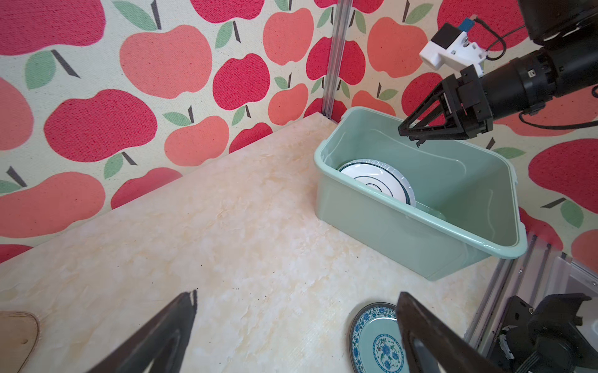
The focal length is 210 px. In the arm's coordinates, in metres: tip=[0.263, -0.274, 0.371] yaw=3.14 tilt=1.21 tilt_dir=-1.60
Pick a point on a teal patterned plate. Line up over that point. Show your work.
Teal patterned plate: pixel (378, 342)
Going straight down, the gripper lands at: (283, 364)
Error right in the picture ≈ 0.172 m
Error up in the picture ≈ 0.028 m
Picture right, in the arm's axes = (cos(yaw), sin(yaw)) = (cos(3.14), sin(3.14)) = (-1.000, 0.002)
Picture up, in the arm's axes = (-sin(yaw), cos(yaw)) = (-0.002, -1.000)
Move = error right × picture right + error up × picture up = 0.172 × (-1.000, 0.002) + 0.028 × (-0.002, -1.000) = (-0.172, -0.028) m
New position = tip + move = (0.263, -0.274) + (-0.172, -0.028) = (0.091, -0.302) m
Length of the move = √((-0.172)² + (-0.028)²) = 0.174 m
Lined up before moving (within 0.02 m)? 0.174 ≥ 0.02, so no
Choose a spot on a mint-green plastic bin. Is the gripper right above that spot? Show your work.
Mint-green plastic bin: pixel (388, 239)
Going straight down, the gripper lands at: (283, 364)
Error right in the picture ≈ 0.211 m
Error up in the picture ≈ 0.184 m
Picture right, in the arm's axes = (cos(yaw), sin(yaw)) = (cos(3.14), sin(3.14)) = (-1.000, 0.002)
Picture up, in the arm's axes = (-sin(yaw), cos(yaw)) = (-0.002, -1.000)
Move = error right × picture right + error up × picture up = 0.211 × (-1.000, 0.002) + 0.184 × (-0.002, -1.000) = (-0.211, -0.184) m
New position = tip + move = (0.263, -0.274) + (-0.211, -0.184) = (0.052, -0.458) m
Length of the move = √((-0.211)² + (-0.184)²) = 0.280 m
Lined up (within 0.02 m)? 0.280 ≥ 0.02, so no
